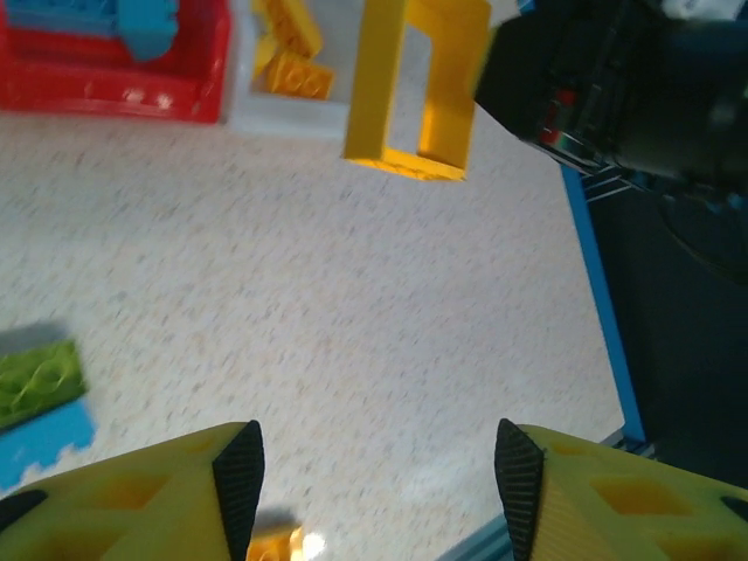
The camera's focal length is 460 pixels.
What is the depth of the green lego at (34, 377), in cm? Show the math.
Physical size ≈ 3.2 cm
Opposite edges: (28, 352), (44, 411)
Apparent size = √((44 - 28)² + (411 - 352)²) = 61 px
Distance from the camera = focal length × physical size / apparent size = 460 × 3.2 / 61 = 24.1 cm
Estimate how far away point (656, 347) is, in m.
0.633
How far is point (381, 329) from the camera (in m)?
0.397
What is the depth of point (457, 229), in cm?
48.5
